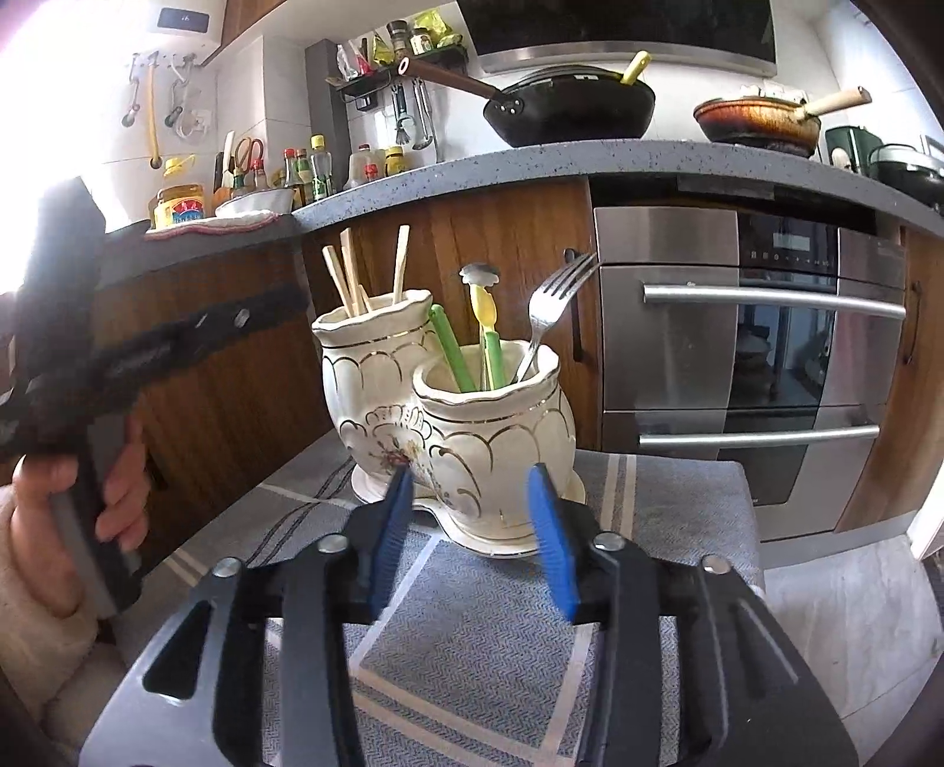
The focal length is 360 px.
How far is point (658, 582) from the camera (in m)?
0.064
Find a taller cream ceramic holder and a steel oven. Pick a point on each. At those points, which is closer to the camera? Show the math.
Taller cream ceramic holder: pixel (398, 408), depth ≈ 21.0 cm
Steel oven: pixel (752, 334), depth ≈ 38.8 cm
Comparison: 21.0 < 38.8
Closer to the camera: taller cream ceramic holder
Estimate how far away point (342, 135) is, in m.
0.917
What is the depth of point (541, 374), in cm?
17.3
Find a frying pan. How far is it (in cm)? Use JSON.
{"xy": [559, 102], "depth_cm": 46.1}
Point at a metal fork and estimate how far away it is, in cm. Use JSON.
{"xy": [548, 302], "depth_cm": 20.0}
